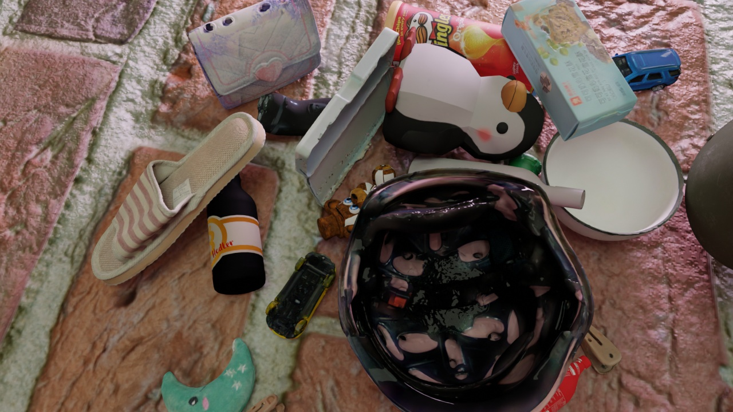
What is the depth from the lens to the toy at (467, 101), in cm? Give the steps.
Edges: (392, 71), (534, 143)
Physical size across the view ~ 19.4 cm
Size in the image = sqrt((534 - 392)**2 + (143 - 71)**2) = 159 px
Focal length ~ 530 px
Depth = focal length * physical size / size in the image = 530 * 19.4 / 159 = 64.7 cm
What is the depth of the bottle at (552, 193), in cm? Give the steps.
Edges: (413, 159), (585, 198)
Physical size across the view ~ 20.1 cm
Size in the image = sqrt((585 - 413)**2 + (198 - 159)**2) = 176 px
Depth = focal length * physical size / size in the image = 530 * 20.1 / 176 = 60.5 cm
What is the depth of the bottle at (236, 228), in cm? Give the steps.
Edges: (234, 176), (246, 293)
Physical size across the view ~ 14.3 cm
Size in the image = sqrt((246 - 234)**2 + (293 - 176)**2) = 118 px
Depth = focal length * physical size / size in the image = 530 * 14.3 / 118 = 64.2 cm
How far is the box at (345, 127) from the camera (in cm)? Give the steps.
Edges: (398, 33), (297, 170)
Physical size across the view ~ 20.7 cm
Size in the image = sqrt((398 - 297)**2 + (170 - 33)**2) = 170 px
Depth = focal length * physical size / size in the image = 530 * 20.7 / 170 = 64.5 cm
